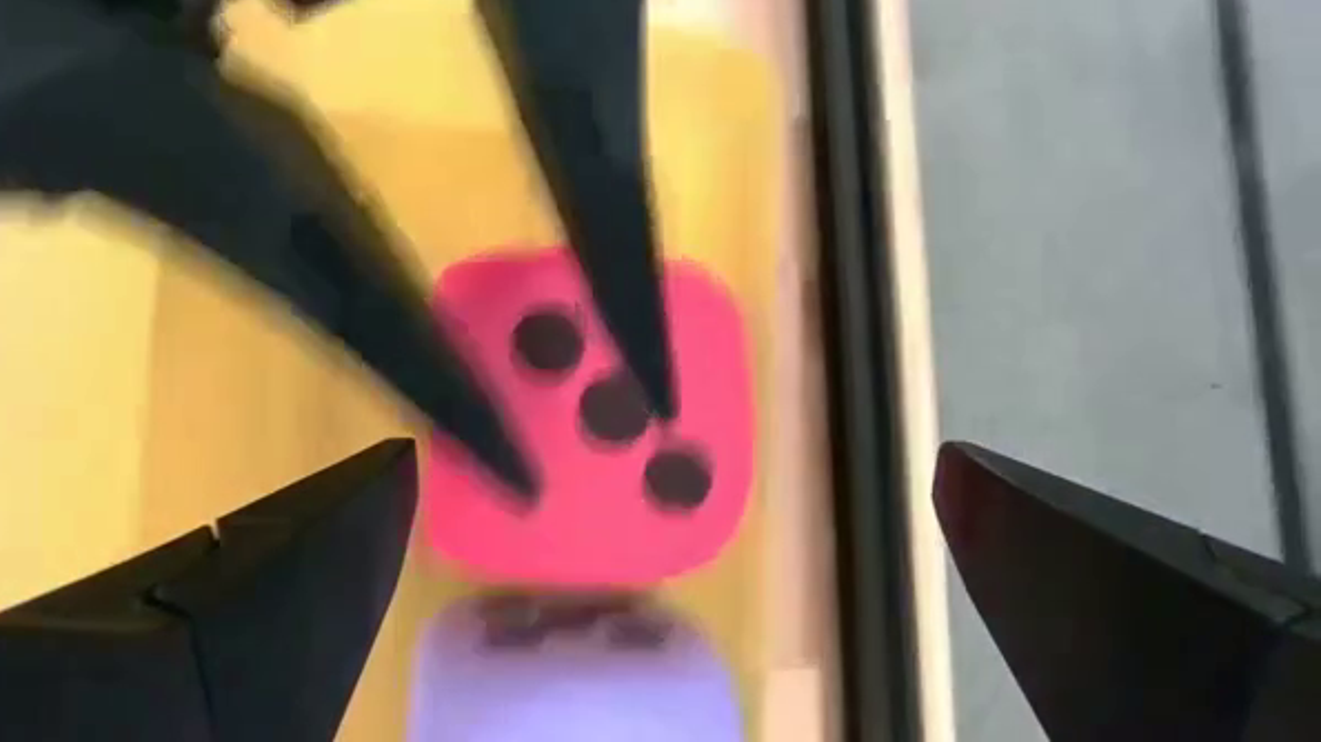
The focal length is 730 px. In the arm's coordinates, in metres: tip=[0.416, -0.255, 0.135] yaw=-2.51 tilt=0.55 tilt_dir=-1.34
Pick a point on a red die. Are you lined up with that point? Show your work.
Red die: at (582, 423)
Going straight down, the gripper lands at: (601, 459)
Offset right in the picture ≈ -0.004 m
Offset up in the picture ≈ 0.008 m
Picture right, in the arm's axes = (cos(yaw), sin(yaw)) = (cos(-2.51), sin(-2.51)) = (-0.807, -0.590)
Picture up, in the arm's axes = (-sin(yaw), cos(yaw)) = (0.590, -0.807)
Move = offset right × picture right + offset up × picture up = -0.004 × (-0.807, -0.590) + 0.008 × (0.590, -0.807) = (0.008, -0.004) m
Target = tip + move = (0.416, -0.255) + (0.008, -0.004) = (0.424, -0.259) m
Distance to move = √(0.008² + (-0.004)²) = 0.009 m
Lined up (within 0.02 m)? 0.009 < 0.02, so yes
